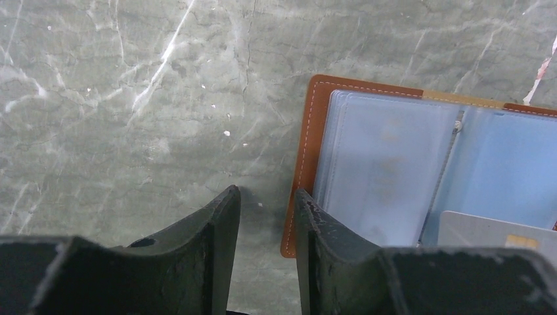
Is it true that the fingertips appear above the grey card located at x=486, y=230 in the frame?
yes

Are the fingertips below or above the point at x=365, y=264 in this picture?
above

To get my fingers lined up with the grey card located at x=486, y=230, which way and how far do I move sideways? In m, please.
right 0.087

